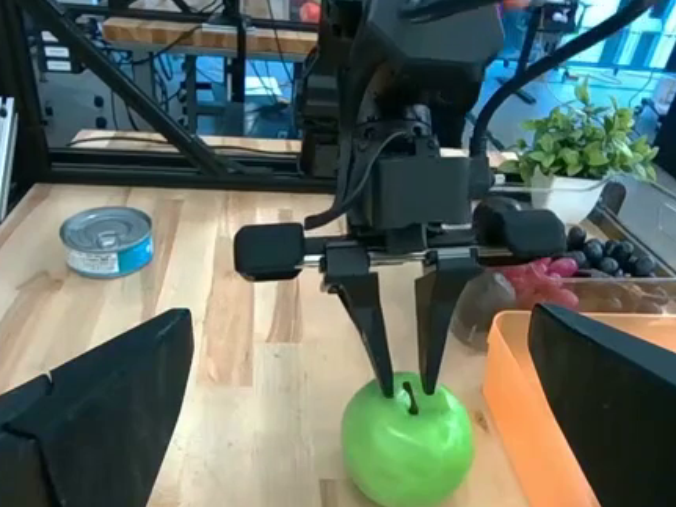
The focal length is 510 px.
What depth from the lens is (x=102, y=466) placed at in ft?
0.231

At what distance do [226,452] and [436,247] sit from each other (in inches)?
7.71

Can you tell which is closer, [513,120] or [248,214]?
[248,214]

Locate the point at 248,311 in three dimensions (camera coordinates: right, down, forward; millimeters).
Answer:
(-82, 52, 464)

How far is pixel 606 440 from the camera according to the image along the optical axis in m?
0.085

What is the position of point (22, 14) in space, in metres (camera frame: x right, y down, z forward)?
(-0.337, -0.255, 0.529)

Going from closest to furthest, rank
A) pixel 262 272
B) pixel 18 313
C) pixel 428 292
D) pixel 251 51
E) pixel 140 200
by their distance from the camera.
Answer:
pixel 262 272 → pixel 428 292 → pixel 18 313 → pixel 140 200 → pixel 251 51

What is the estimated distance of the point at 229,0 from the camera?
1.558m

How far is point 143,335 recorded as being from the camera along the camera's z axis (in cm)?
8.7

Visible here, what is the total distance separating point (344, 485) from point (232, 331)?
0.166 metres

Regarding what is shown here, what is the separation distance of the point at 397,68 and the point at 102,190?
50.8 centimetres

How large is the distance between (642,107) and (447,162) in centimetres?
438.2

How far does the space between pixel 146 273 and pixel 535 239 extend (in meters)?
0.364

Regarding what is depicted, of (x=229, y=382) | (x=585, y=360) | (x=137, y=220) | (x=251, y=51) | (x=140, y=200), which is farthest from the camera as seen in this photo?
(x=251, y=51)

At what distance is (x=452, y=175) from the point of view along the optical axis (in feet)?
0.782

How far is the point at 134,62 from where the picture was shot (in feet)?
5.177

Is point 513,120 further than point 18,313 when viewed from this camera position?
Yes

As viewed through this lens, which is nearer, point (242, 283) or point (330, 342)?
point (330, 342)

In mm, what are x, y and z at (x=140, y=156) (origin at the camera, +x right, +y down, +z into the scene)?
(-266, -131, 676)

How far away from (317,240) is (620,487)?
221 millimetres

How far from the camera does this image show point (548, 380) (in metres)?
0.101

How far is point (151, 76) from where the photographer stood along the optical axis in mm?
1583

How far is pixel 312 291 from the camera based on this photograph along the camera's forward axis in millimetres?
501
